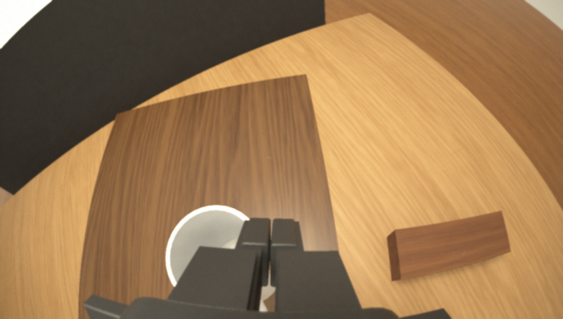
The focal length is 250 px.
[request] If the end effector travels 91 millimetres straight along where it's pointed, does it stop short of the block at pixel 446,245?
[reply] no
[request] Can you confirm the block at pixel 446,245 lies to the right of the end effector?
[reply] yes
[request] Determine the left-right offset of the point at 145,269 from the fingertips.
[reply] Close to 145 millimetres to the left.
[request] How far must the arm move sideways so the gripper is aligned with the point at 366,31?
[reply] Should be 155 millimetres to the right.
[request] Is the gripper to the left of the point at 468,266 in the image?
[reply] yes
